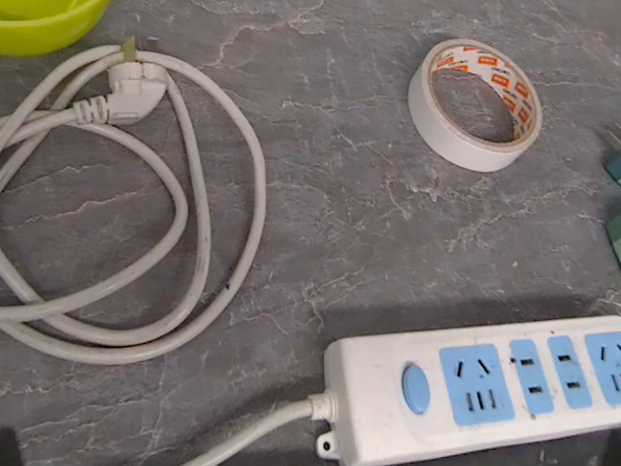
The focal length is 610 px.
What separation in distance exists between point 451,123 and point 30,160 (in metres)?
0.247

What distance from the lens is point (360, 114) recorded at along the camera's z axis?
392mm

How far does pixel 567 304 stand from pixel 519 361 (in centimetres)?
8.0

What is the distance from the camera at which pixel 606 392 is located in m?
0.333

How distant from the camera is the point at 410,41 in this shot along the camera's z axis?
0.431m

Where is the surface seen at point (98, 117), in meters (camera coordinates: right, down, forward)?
(-0.113, -0.059, 0.315)

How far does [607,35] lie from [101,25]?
0.415m

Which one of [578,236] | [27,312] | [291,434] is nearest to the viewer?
[27,312]

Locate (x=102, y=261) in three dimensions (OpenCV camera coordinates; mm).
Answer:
(-104, 11, 308)

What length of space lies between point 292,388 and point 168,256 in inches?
3.46

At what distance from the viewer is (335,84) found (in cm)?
39.5

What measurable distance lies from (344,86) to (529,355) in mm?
188

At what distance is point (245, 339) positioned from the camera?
31.6cm

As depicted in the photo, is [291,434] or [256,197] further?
[256,197]

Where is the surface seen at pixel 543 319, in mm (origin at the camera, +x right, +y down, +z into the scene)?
(138, 44, 375)

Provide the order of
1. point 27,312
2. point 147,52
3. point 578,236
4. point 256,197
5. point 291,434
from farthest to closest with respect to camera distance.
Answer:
point 578,236 > point 147,52 > point 256,197 > point 291,434 > point 27,312

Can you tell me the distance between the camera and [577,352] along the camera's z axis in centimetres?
33.7

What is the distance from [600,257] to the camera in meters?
0.408

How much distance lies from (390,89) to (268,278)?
6.24 inches

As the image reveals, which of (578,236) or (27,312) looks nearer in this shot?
(27,312)

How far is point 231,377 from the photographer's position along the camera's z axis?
0.308m

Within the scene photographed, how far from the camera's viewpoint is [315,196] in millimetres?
359

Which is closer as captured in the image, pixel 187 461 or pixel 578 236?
pixel 187 461
